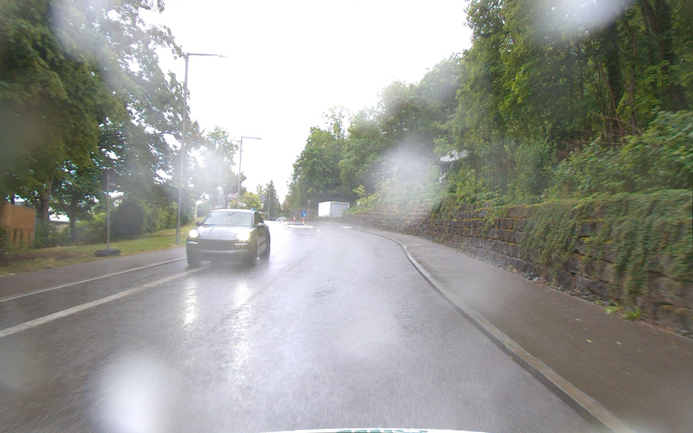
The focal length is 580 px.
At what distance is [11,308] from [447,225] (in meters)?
26.1

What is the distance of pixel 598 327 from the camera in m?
8.04

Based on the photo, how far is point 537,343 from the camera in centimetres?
692

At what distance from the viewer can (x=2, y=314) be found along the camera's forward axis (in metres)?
8.75

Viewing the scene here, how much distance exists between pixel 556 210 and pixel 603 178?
1.97 meters

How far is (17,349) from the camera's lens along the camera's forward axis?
6519mm

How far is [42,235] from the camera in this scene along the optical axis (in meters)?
29.0

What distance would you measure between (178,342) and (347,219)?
6612 cm

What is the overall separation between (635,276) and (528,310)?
1.72 m

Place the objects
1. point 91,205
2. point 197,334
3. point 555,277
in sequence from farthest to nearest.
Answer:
point 91,205
point 555,277
point 197,334

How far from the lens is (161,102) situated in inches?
1254

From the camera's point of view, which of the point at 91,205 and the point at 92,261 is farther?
the point at 91,205

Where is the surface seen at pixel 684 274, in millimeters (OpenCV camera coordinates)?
(4406, 772, 7734)

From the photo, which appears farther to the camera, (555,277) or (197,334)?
(555,277)

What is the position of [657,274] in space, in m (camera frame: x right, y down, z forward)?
(4.61, 0.88, 8.80)

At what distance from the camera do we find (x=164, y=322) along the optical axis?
28.0 feet

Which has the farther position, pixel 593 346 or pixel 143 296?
pixel 143 296

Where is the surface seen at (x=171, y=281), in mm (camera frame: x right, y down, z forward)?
(-4167, 1508, 13430)

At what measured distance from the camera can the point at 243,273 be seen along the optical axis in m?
15.8

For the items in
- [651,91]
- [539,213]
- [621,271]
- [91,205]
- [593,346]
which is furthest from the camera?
[91,205]

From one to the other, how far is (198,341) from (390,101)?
74.7 metres

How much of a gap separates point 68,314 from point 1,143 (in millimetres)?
7156

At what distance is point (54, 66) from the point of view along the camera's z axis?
43.0 feet
